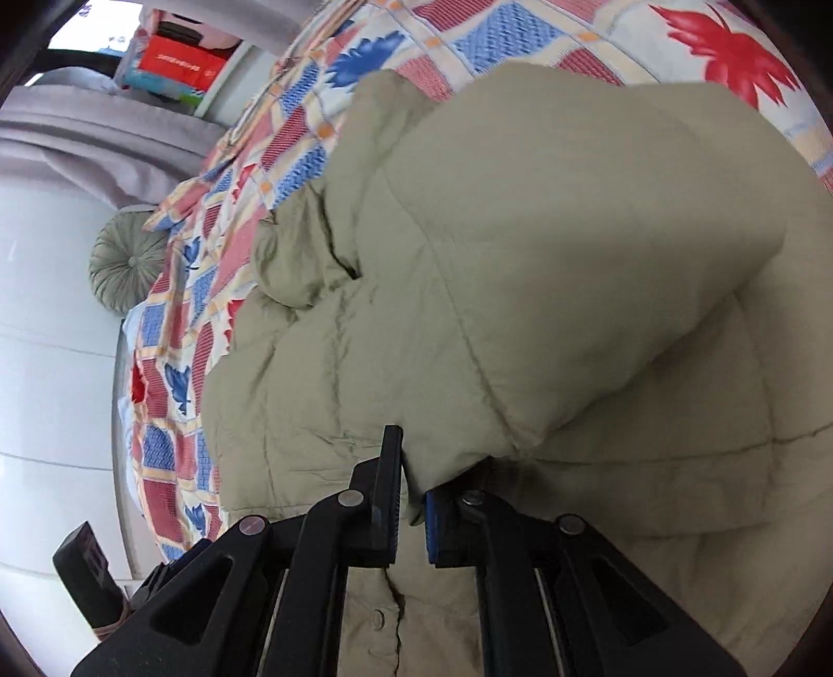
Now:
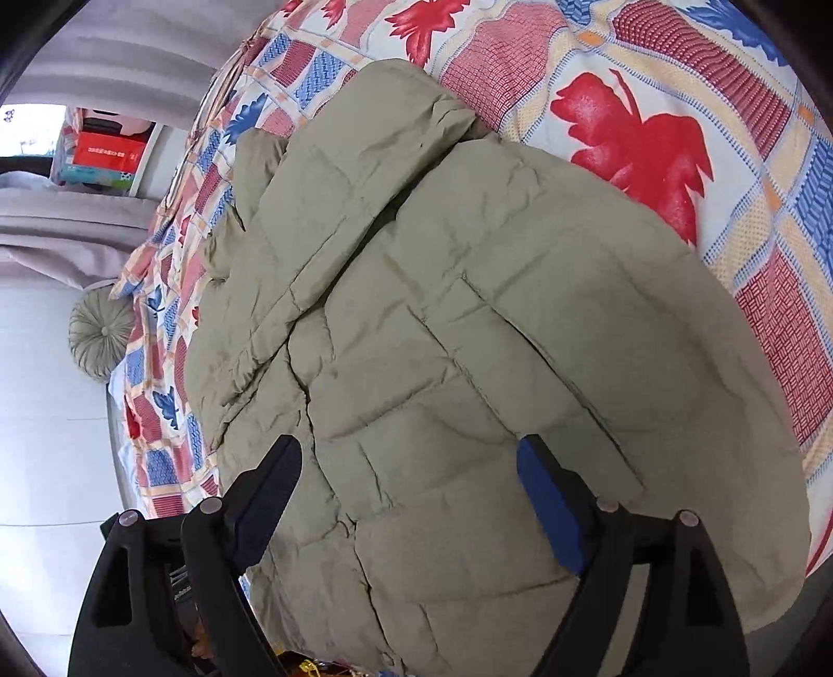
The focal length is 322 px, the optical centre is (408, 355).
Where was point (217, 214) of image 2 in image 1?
[290, 183]
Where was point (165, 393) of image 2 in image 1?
[180, 370]
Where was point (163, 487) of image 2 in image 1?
[157, 470]
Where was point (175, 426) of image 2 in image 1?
[183, 412]
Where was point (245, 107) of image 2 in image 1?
[366, 42]
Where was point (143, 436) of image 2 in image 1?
[147, 404]
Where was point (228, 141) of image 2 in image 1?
[330, 81]
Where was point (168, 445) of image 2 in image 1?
[172, 428]
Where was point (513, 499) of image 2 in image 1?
out of view
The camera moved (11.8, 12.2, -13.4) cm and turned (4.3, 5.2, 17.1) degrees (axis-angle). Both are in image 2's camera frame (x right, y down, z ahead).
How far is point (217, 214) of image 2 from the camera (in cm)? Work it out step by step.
Match in image 1: (290, 183)
Lens distortion: too large to triangulate
Depth by eye ≈ 47.1 cm
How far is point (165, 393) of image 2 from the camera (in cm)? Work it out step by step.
Match in image 1: (180, 370)
Lens distortion: too large to triangulate
Depth by eye ≈ 64.2 cm
